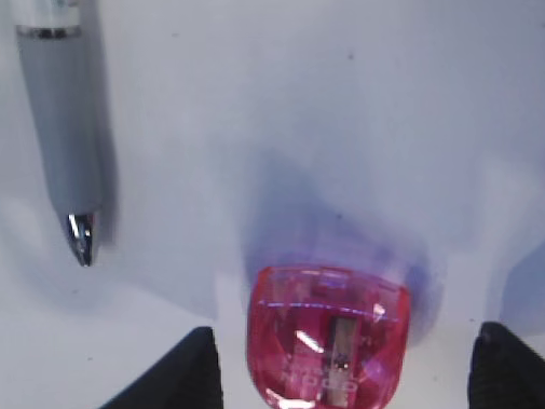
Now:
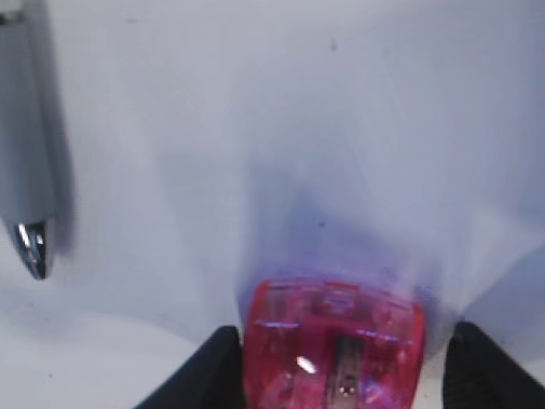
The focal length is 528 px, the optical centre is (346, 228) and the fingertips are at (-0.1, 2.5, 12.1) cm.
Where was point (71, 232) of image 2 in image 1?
[114, 222]
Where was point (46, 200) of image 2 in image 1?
[94, 192]
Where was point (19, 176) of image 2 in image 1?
[72, 171]
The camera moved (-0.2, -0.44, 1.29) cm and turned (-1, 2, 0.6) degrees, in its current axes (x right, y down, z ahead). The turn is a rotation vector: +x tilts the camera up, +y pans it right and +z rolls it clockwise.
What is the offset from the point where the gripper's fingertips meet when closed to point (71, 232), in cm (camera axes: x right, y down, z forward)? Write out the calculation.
Same point in image 1: (114, 222)
Lens distortion: small
Corrected for the turn = (114, 222) rotated by (1, -2, -0.6) degrees = (91, 215)
Parallax in x = 91 - 71 = 20 px
Pixels from centre = 91 - 346 = -255 px
Depth = (focal length * move right - pixels from centre * move ahead) / parallax = (528 * (-0.2) - (-255) * 1.29) / 20 = (-105.6 - (-328.95)) / 20 = 223.35 / 20 = 11.2 cm
Right of the camera = (x - centre x) * depth / focal length = (71 - 346) * 11.2 / 528 = -5.8 cm
Down from the camera = (y - centre y) * depth / focal length = (232 - 228) * 11.2 / 528 = 0.1 cm
Offset = (right, down, depth) - fingertips = (-5.8, 0.1, 11.2) - (-0.1, 2.5, 12.1) = (-5.7, -2.4, -0.9) cm
Is that point where the fingertips would close? no
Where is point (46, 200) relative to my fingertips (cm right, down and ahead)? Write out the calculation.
Same point in image 1: (94, 192)
Lens distortion: small
Corrected for the turn = (94, 192) rotated by (1, -2, -0.6) degrees = (70, 185)
Parallax in x = 70 - 46 = 24 px
Pixels from centre = 70 - 346 = -276 px
Depth = (focal length * move right - pixels from centre * move ahead) / parallax = (528 * (-0.2) - (-276) * 1.29) / 24 = (-105.6 - (-356.04)) / 24 = 250.44 / 24 = 10.4 cm
Right of the camera = (x - centre x) * depth / focal length = (46 - 346) * 10.4 / 528 = -5.9 cm
Down from the camera = (y - centre y) * depth / focal length = (200 - 228) * 10.4 / 528 = -0.6 cm
Offset = (right, down, depth) - fingertips = (-5.9, -0.6, 10.4) - (-0.1, 2.5, 12.1) = (-5.8, -3.1, -1.7) cm
Is that point where the fingertips would close? no
